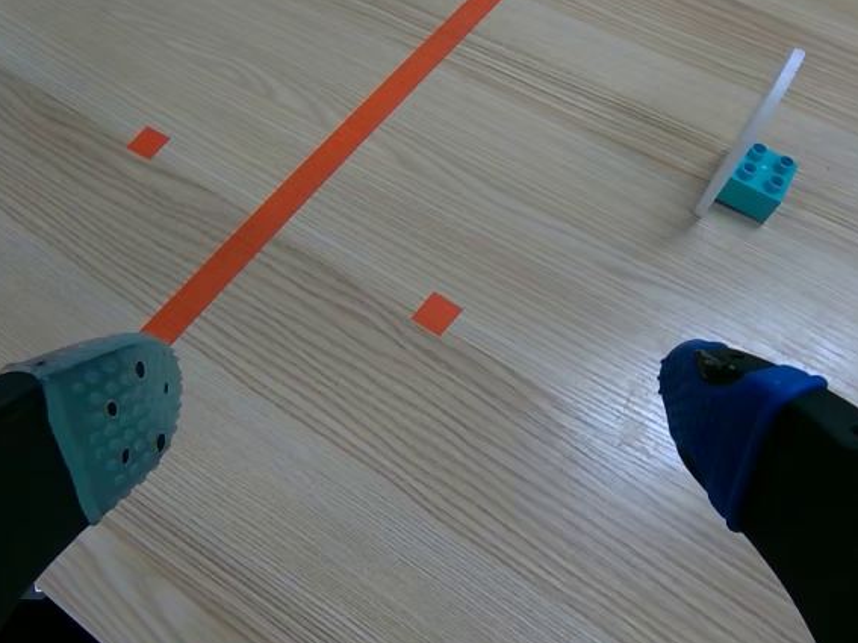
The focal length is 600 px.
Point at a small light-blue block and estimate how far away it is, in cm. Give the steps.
Position in the image: (757, 186)
Opposite edges: (742, 212), (775, 153)
Size in pixels = √((775 − 742)² + (212 − 153)²) = 68 px
Physical size ≈ 3.6 cm
Distance from the camera = focal length × physical size ÷ size in pixels = 600 × 3.6 ÷ 68 = 31.8 cm
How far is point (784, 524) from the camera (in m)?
0.08
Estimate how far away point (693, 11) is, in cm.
42.3
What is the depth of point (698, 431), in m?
0.10
